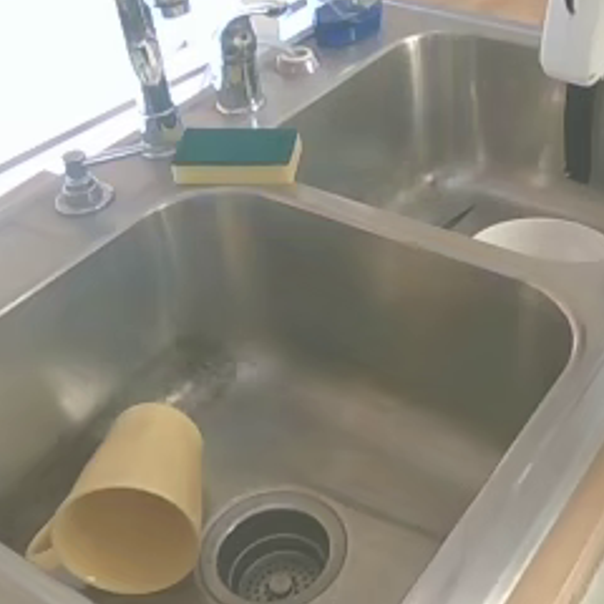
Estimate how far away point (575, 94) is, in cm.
66.2
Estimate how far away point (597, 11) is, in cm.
58.4
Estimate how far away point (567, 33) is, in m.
0.597
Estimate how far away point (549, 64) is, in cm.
61.3
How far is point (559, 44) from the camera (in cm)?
60.2
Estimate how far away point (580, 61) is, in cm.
60.0
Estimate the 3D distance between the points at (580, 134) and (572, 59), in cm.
9.1
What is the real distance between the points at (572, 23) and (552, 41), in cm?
1.8
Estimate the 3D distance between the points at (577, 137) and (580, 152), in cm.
1.3
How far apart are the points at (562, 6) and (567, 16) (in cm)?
0.7
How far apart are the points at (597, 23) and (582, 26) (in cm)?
0.9
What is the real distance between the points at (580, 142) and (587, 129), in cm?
1.4
